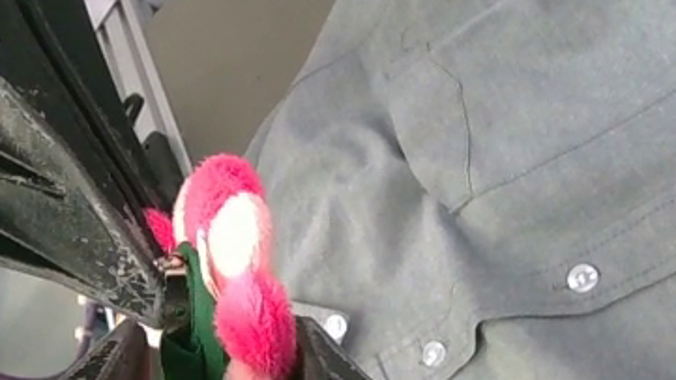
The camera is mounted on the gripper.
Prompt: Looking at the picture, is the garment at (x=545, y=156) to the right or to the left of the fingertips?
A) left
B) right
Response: B) right

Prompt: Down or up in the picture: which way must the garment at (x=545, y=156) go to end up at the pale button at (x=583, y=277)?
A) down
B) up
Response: A) down

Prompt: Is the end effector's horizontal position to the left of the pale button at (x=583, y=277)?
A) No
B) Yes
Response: B) Yes

